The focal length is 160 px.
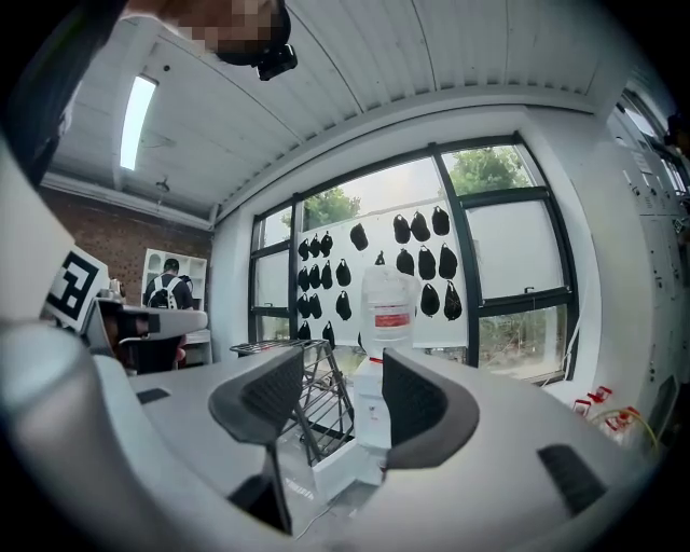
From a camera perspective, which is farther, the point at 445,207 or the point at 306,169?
the point at 306,169

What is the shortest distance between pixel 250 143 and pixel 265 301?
6.170 feet

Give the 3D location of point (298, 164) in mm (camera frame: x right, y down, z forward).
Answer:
(-531, -1183, 1548)

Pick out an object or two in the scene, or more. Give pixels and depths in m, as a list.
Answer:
- dispenser (371, 410): 0.665 m

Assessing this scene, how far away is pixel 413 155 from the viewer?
1297 mm

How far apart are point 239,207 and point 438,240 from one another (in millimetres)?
2667

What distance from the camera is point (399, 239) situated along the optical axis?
1.32 meters

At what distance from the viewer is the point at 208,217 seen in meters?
2.44

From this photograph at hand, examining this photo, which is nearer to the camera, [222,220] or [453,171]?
[453,171]

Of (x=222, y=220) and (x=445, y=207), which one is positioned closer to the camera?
(x=445, y=207)

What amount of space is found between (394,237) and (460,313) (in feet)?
2.62

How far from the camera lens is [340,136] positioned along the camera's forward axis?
123.9 cm

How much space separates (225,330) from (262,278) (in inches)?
37.25

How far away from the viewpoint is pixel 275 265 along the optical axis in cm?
198.3

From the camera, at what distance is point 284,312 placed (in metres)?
1.77

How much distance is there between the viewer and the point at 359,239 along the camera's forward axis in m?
1.49

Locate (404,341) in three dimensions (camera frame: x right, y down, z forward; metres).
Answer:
(0.270, 0.318, 0.701)

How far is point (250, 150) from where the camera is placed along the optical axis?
1.41 metres
